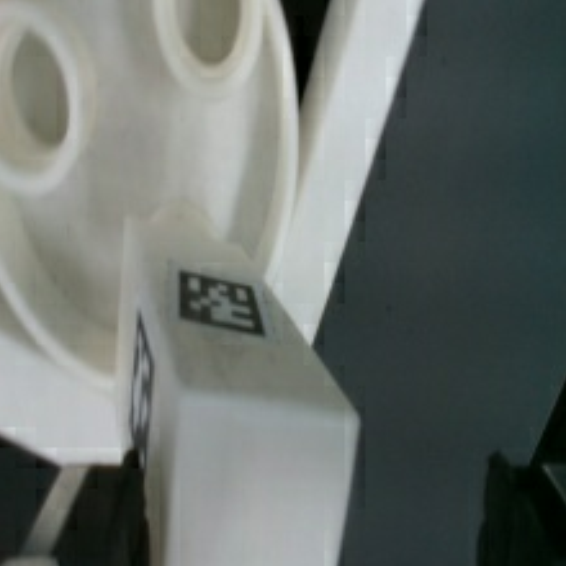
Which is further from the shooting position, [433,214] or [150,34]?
[433,214]

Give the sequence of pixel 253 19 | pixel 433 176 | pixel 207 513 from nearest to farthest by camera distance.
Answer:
pixel 207 513
pixel 253 19
pixel 433 176

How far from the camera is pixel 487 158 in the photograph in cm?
18.4

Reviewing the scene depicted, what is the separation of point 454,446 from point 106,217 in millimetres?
180

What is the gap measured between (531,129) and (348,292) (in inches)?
3.69

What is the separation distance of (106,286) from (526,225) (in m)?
0.188

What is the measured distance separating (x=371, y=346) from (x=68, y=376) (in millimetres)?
127

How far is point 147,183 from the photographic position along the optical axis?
5.78 inches

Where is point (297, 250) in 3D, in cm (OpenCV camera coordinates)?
(0.5, -0.6, 14.5)

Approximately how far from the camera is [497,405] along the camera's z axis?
0.216m

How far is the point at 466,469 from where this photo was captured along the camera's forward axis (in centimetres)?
22.1

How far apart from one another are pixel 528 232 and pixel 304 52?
0.125 metres

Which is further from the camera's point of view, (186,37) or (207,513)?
(186,37)

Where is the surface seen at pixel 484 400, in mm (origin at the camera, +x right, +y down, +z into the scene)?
(106, 35, 213)

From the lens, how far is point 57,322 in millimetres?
135

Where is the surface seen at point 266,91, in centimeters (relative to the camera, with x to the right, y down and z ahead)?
(-0.6, -3.8, 14.3)

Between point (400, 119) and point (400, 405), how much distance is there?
0.080 m

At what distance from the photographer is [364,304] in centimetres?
18.7

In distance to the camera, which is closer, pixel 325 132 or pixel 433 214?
pixel 325 132

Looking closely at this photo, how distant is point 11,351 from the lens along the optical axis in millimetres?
131

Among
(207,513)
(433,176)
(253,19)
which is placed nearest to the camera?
(207,513)

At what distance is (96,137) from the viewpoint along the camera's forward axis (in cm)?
14.0

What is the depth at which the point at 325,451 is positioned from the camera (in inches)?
3.25
